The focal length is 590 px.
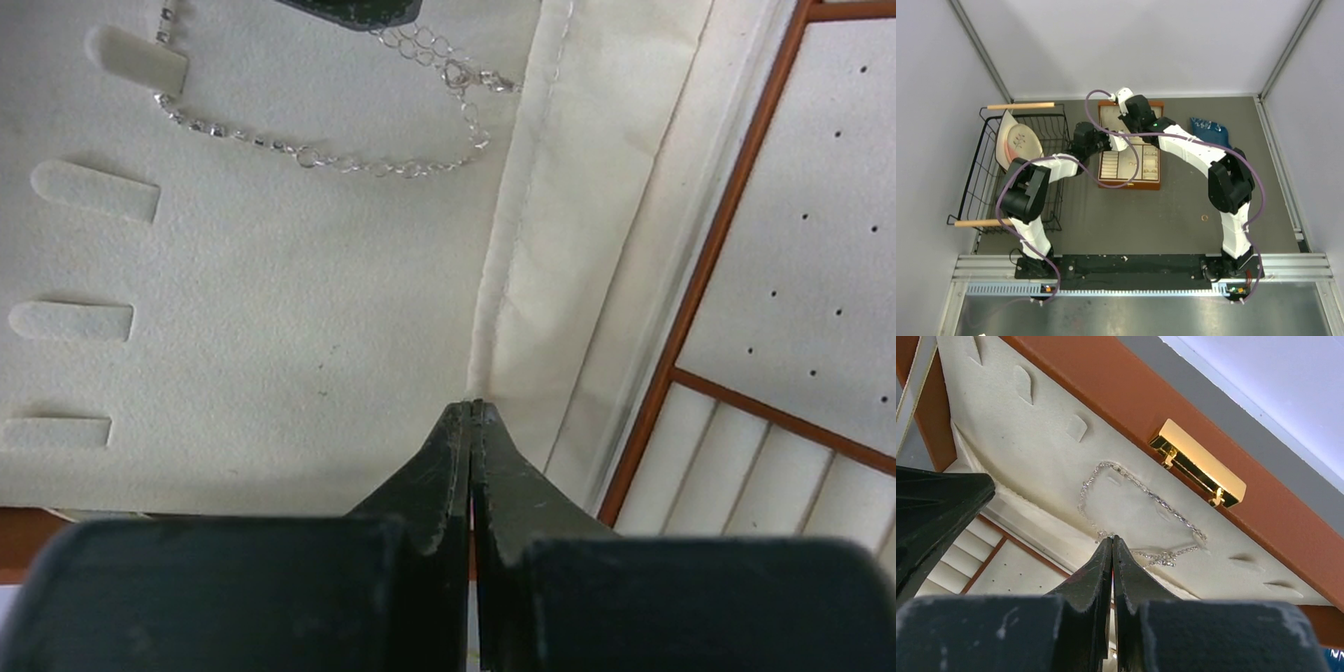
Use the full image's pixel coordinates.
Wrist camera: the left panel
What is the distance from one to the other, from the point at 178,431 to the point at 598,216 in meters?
0.119

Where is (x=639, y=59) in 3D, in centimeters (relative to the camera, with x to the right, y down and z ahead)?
(5.0, -7.2, 15.2)

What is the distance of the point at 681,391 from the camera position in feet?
0.494

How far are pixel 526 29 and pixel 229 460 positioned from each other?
12.5 cm

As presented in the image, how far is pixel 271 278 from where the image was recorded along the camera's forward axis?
135 millimetres

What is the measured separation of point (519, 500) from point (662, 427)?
0.269 ft

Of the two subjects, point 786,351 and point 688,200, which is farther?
point 688,200

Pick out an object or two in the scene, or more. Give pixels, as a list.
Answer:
- chain necklace (355,165)

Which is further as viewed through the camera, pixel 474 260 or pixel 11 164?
pixel 474 260

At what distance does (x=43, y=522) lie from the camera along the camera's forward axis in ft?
0.419

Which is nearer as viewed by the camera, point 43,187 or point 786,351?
point 43,187

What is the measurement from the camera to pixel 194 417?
137 mm

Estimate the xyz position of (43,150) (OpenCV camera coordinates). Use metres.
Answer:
(-0.075, -0.034, 0.111)

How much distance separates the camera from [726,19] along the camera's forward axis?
0.151m

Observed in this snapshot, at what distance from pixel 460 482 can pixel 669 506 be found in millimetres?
81

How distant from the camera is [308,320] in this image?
0.142 meters

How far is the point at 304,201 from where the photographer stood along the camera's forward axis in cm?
13.3

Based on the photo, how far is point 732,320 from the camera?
0.464ft
